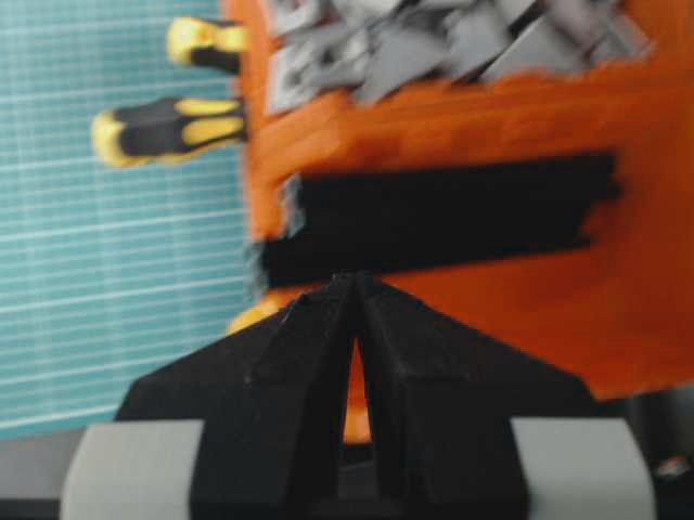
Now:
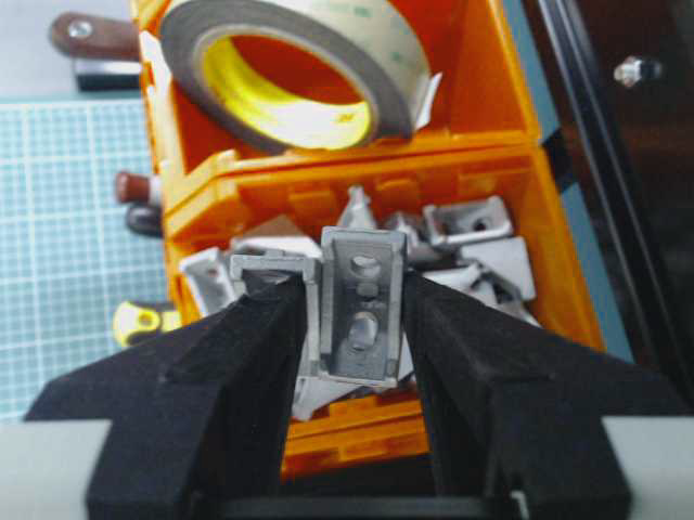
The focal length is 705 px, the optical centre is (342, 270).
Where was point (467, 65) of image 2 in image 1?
out of view
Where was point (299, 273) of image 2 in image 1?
moved
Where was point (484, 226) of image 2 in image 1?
out of view
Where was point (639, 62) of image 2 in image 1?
out of view
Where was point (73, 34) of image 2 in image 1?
out of view
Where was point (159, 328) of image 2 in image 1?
[211, 44]
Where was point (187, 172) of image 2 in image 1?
out of view
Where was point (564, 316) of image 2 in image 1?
[654, 16]
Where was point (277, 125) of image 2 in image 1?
out of view
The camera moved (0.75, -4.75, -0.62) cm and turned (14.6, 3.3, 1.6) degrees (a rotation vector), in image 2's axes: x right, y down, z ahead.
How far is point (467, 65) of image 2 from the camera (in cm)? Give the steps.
Match in image 1: out of view, so can't triangulate
Depth ~ 35.7 cm
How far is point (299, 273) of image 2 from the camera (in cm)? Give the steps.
Match in image 1: it moved, so can't triangulate
Depth ~ 15.5 cm
